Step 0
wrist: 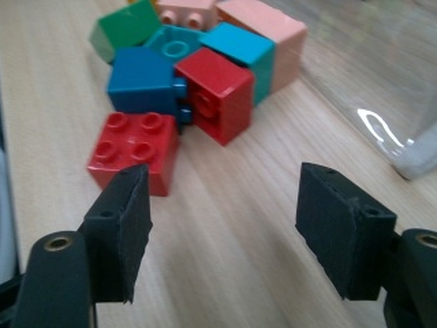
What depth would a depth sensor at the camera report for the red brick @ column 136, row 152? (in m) 0.120 meters
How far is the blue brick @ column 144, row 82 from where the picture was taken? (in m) 0.128 meters
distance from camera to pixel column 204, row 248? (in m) 0.118 meters
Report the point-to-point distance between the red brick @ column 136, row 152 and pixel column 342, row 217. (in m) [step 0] 0.081 meters
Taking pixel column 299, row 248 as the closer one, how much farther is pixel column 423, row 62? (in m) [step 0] 0.056 meters
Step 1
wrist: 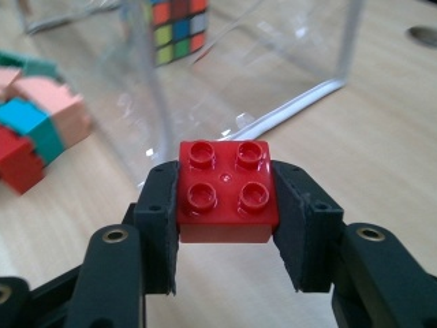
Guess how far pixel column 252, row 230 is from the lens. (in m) 0.092 meters
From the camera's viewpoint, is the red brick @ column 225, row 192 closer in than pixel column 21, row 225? yep
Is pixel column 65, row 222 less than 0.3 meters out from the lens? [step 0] yep
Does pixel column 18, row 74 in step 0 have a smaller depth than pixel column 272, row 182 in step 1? nope
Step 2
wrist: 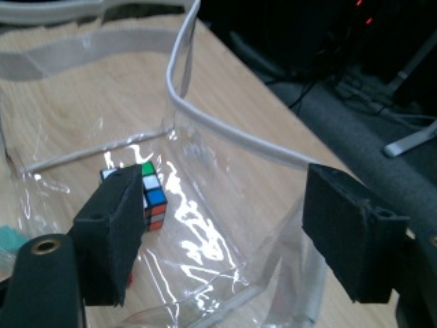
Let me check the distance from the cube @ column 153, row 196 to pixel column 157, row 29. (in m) 0.159 meters
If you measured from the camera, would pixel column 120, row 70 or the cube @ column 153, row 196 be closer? the cube @ column 153, row 196
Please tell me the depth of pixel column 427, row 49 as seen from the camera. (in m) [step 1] 0.319 meters
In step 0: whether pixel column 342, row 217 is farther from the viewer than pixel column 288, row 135 nope
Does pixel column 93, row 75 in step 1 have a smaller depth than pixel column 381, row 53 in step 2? yep
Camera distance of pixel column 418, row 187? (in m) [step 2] 1.471 meters
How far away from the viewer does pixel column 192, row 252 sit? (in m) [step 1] 0.162 meters
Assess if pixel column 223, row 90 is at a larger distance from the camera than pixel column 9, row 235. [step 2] yep
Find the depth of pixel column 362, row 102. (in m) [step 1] 0.256 meters
